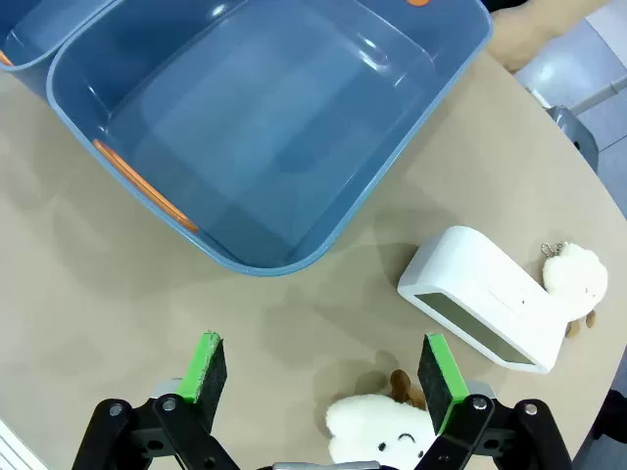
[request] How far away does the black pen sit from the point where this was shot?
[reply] I can't answer that: there isn't a black pen in the photo.
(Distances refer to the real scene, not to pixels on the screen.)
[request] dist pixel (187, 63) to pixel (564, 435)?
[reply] roughly 20.1 in
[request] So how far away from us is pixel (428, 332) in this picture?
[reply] 10.1 in from the camera.
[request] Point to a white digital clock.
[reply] (480, 299)
